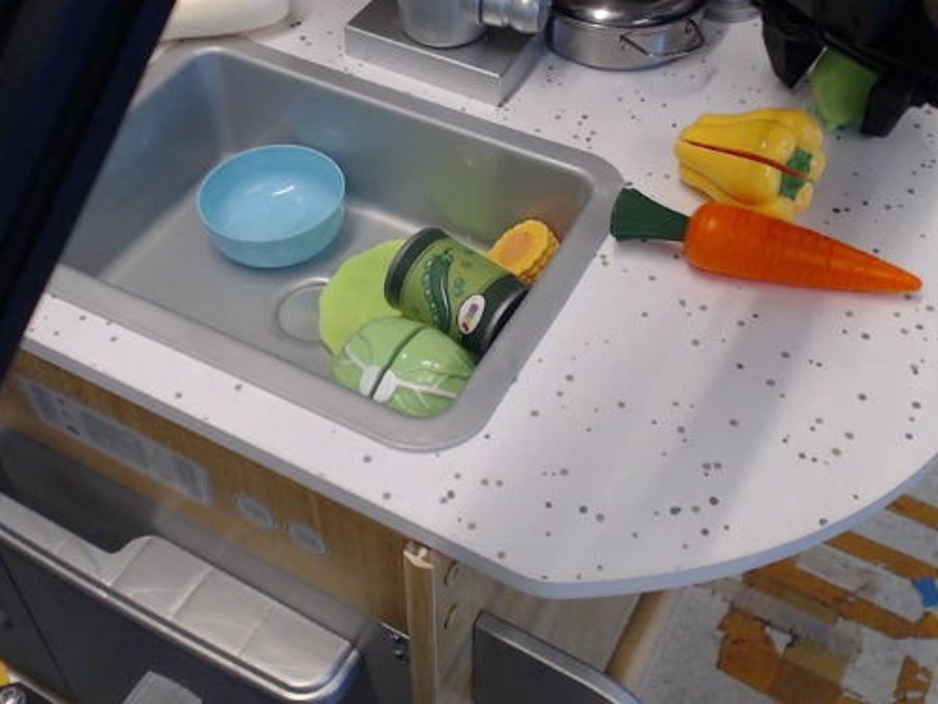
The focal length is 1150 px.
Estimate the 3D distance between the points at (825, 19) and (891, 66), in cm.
3.8
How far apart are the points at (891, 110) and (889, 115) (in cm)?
0.5
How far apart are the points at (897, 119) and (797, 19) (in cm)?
6.4
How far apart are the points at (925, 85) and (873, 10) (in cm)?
5.1
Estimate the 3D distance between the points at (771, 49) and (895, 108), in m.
0.067
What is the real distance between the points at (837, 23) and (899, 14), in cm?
2.8
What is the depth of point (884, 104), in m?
0.509
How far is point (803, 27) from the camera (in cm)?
52.6
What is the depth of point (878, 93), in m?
0.505
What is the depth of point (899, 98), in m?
0.497
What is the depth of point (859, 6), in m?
0.472
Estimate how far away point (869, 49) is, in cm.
49.2
